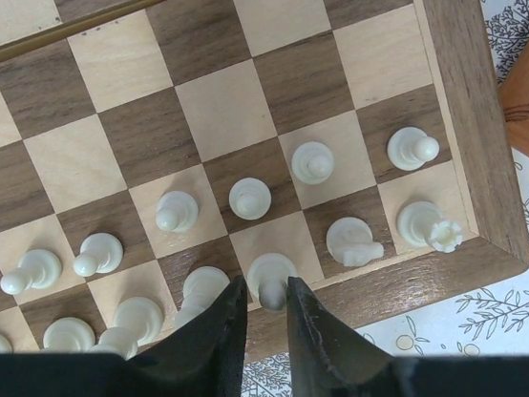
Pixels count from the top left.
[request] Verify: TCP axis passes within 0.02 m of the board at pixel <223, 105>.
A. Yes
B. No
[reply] B
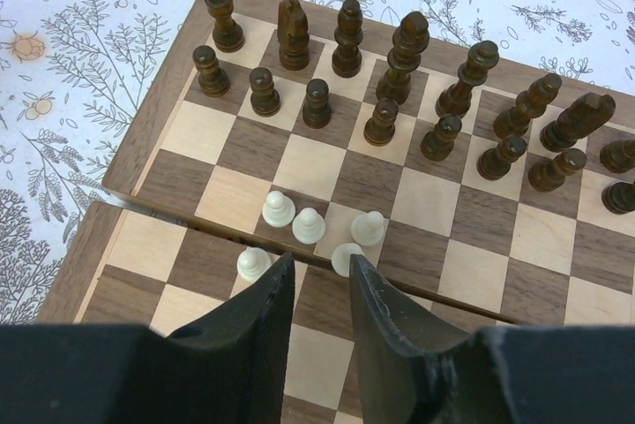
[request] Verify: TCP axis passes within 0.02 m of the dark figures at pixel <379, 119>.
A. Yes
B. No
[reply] B
